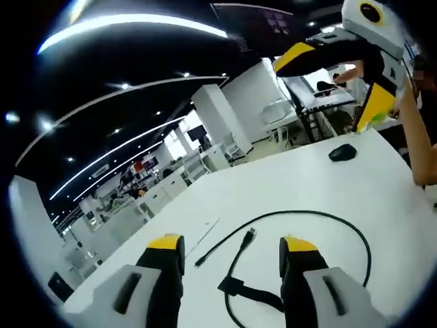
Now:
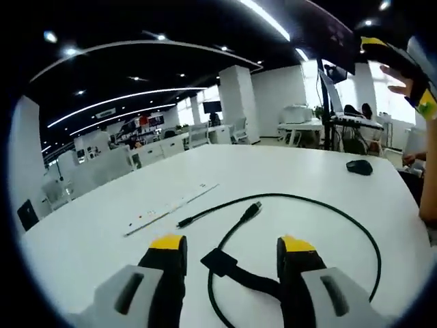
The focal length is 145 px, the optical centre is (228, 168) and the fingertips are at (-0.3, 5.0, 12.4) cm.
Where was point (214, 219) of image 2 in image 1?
[221, 253]
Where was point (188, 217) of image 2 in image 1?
[202, 256]
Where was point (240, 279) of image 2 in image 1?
[248, 295]
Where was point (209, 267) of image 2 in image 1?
[224, 290]
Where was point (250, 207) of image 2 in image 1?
[246, 235]
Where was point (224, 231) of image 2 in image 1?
[231, 261]
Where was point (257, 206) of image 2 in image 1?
[251, 233]
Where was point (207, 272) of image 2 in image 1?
[223, 295]
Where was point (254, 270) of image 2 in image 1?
[257, 286]
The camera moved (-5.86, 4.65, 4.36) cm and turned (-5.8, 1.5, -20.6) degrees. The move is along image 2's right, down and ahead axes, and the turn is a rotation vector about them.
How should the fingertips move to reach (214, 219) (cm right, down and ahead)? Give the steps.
Same point in image 1: (221, 253)
Lens distortion: too large to triangulate
Depth by eye ≈ 26.8 cm
Right of the camera ≈ -2.7 cm
Down from the camera ≈ 9.8 cm
From the fingertips = (right, down, depth) - fingertips = (-2.7, 9.8, 26.8) - (-0.3, 5.0, 12.4) = (-2.4, 4.8, 14.4) cm
Between the fingers? no
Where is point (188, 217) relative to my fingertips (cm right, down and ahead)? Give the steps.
Same point in image 1: (202, 256)
Lens distortion: too large to triangulate
Depth by eye ≈ 26.5 cm
Right of the camera ≈ -7.8 cm
Down from the camera ≈ 9.6 cm
From the fingertips = (right, down, depth) - fingertips = (-7.8, 9.6, 26.5) - (-0.3, 5.0, 12.4) = (-7.5, 4.6, 14.1) cm
Between the fingers? no
